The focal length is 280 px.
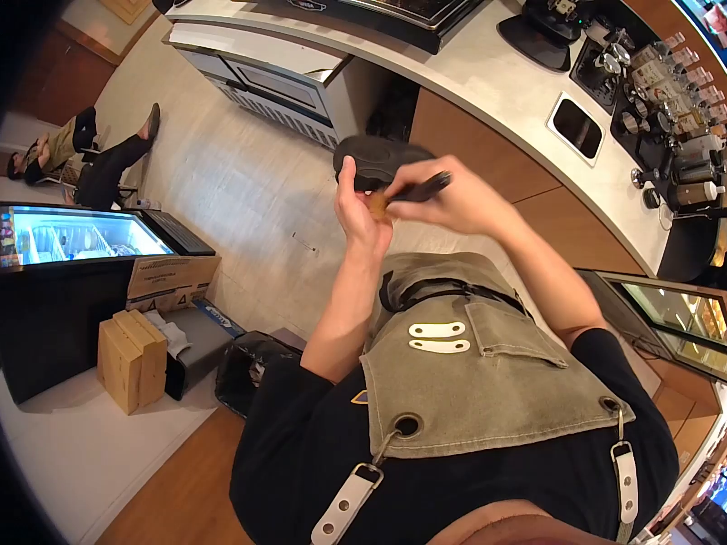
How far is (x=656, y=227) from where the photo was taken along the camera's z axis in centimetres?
47.9

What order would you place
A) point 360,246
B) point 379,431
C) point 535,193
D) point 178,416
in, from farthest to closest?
point 178,416 → point 535,193 → point 360,246 → point 379,431

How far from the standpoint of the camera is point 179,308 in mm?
1294

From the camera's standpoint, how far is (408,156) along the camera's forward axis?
1.472 ft

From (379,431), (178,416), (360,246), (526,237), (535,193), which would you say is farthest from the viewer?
(178,416)

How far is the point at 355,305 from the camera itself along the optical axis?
397mm

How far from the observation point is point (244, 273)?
60.29 inches

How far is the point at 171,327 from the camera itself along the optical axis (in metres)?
0.998

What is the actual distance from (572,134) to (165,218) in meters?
2.062

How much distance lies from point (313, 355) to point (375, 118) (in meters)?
1.136

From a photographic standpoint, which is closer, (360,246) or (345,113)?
(360,246)

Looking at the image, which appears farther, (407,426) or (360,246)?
(360,246)

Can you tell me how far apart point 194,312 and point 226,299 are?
0.244 m

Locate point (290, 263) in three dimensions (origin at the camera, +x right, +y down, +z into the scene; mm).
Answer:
(-403, -50, 1513)

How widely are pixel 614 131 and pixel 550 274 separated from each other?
0.639 metres

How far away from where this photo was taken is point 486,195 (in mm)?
282

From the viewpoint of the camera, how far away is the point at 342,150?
426 mm

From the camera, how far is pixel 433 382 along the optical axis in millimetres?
223

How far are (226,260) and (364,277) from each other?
1.430 metres

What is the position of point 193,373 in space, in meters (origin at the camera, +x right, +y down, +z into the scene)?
(-0.740, 0.416, 0.974)

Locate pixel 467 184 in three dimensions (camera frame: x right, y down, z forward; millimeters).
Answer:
(112, -98, 282)

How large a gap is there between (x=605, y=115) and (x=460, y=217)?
27.84 inches
